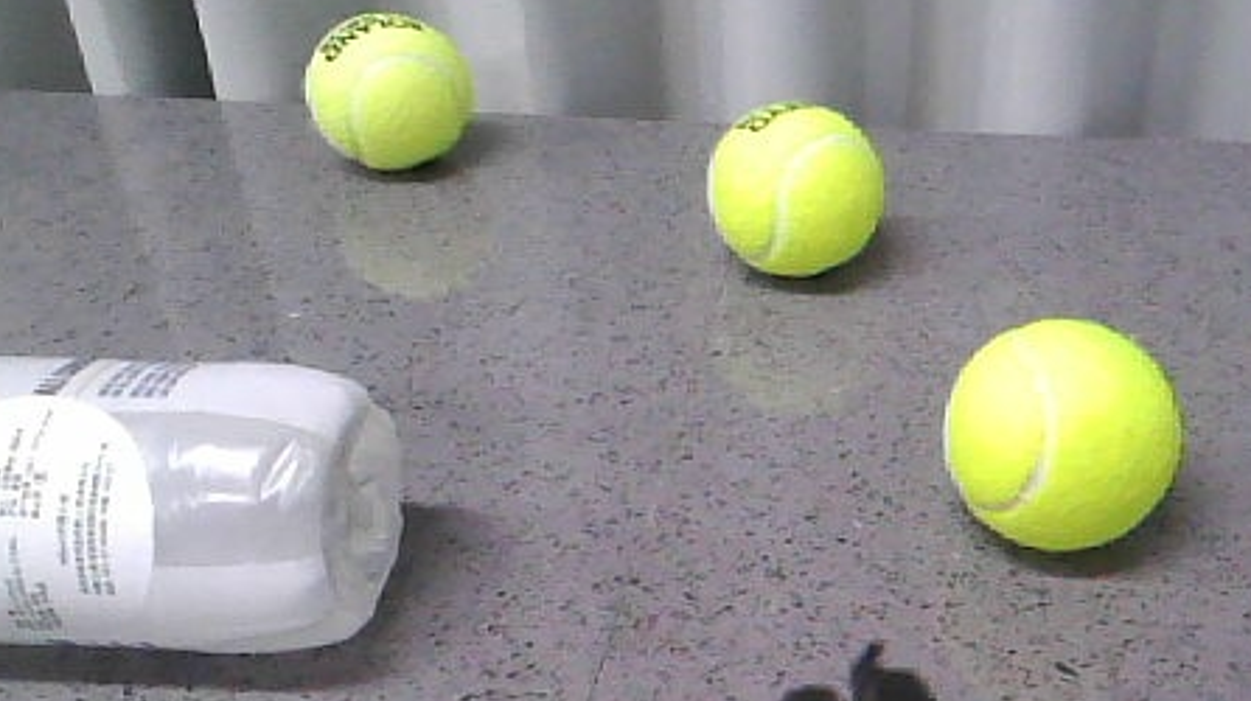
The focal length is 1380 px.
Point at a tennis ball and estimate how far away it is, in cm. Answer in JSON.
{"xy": [1058, 416], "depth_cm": 37.0}
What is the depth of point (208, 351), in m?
0.494
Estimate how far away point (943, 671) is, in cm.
36.3
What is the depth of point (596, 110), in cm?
69.4
